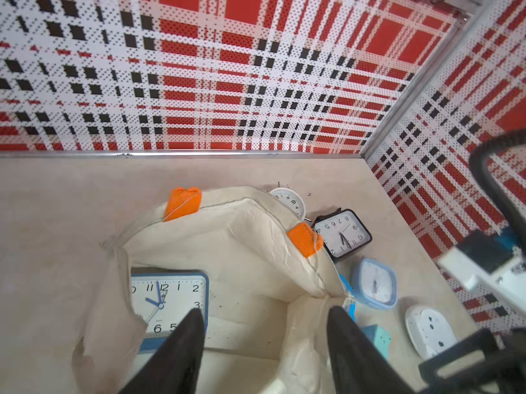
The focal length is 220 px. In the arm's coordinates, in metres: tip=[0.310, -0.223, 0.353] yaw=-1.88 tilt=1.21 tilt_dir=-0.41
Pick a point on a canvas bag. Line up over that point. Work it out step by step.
Canvas bag: pixel (253, 329)
Spot straight below the gripper: (203, 381)
Gap right in the image ≈ 0.075 m
Gap up in the image ≈ 0.071 m
Image right, in the arm's axes = (cos(yaw), sin(yaw)) = (cos(-1.88), sin(-1.88)) = (-0.304, -0.953)
Image up, in the arm's axes = (-sin(yaw), cos(yaw)) = (0.953, -0.304)
Move = gap right × image right + gap up × image up = 0.075 × (-0.304, -0.953) + 0.071 × (0.953, -0.304) = (0.045, -0.093) m
New position = tip + move = (0.310, -0.223) + (0.045, -0.093) = (0.355, -0.316) m
Distance to move = √(0.045² + (-0.093)²) = 0.103 m
Lined up to begin with (within 0.02 m)? 0.103 ≥ 0.02, so no
